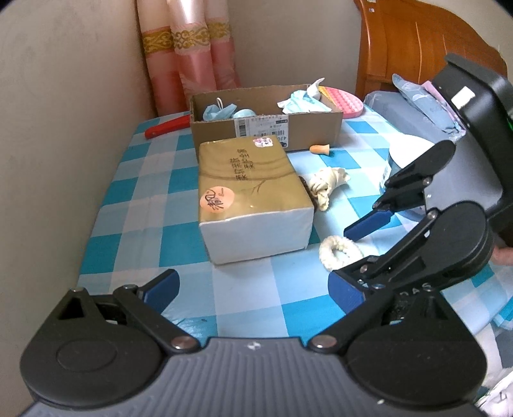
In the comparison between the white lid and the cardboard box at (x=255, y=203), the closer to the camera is the cardboard box.
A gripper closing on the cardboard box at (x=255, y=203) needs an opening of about 3.6 inches.
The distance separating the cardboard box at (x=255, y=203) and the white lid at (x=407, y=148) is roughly 8.0 inches.
